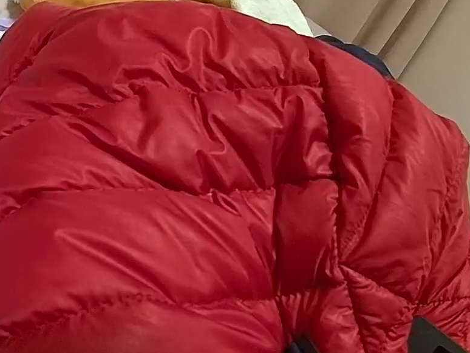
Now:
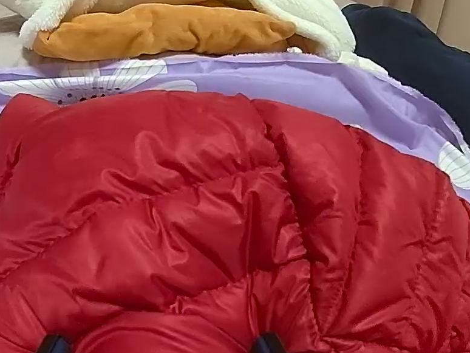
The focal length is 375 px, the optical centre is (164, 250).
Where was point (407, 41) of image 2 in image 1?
hidden
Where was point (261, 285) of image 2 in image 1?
moved
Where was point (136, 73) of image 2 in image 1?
hidden
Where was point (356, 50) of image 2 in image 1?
hidden
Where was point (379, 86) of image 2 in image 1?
hidden
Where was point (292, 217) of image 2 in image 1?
moved
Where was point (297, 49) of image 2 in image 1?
hidden
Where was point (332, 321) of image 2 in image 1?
moved
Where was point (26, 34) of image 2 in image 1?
out of view
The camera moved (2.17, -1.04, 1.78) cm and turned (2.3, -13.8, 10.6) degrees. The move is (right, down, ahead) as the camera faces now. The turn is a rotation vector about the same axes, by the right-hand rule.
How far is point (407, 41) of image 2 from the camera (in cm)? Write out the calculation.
Match in image 1: hidden, so can't triangulate
Depth ~ 38.4 cm
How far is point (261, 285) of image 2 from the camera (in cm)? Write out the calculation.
Match in image 1: it moved, so can't triangulate
Depth ~ 10.9 cm
